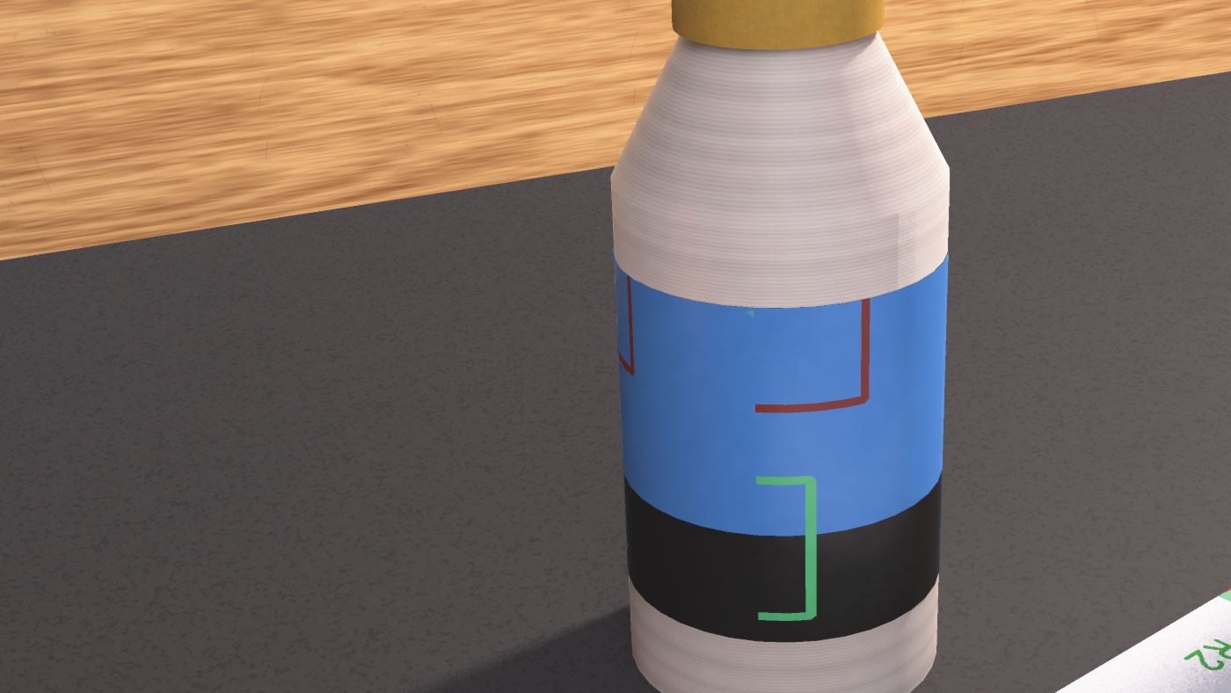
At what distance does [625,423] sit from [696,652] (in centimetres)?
3.6

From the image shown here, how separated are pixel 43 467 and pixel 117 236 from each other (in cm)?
45.9

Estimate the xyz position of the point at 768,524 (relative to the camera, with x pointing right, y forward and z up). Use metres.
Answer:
(0.022, 0.278, -0.026)

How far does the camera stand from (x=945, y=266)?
28.0cm

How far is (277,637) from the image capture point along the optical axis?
12.65 inches

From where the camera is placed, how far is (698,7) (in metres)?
0.263

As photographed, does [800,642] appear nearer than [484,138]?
Yes

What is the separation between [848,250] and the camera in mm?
262

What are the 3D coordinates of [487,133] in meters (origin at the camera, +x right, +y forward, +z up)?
(-0.058, 0.868, 0.096)

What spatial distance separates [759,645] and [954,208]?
0.240m

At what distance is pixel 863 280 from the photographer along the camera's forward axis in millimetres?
265

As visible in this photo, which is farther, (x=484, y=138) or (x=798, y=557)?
(x=484, y=138)

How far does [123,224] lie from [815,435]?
1.989 ft

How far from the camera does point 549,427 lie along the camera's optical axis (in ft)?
1.283

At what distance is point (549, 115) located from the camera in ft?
2.872

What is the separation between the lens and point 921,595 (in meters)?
0.294

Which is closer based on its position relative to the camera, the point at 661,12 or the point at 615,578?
the point at 615,578

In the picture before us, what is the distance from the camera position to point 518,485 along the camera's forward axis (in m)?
0.368

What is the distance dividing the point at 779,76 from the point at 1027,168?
0.284 meters

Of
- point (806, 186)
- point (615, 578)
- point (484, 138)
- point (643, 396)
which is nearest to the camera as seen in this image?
point (806, 186)

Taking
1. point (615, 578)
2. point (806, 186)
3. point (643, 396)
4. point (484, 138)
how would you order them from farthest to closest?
point (484, 138), point (615, 578), point (643, 396), point (806, 186)

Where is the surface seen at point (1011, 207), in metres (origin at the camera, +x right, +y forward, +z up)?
(0.103, 0.501, 0.036)
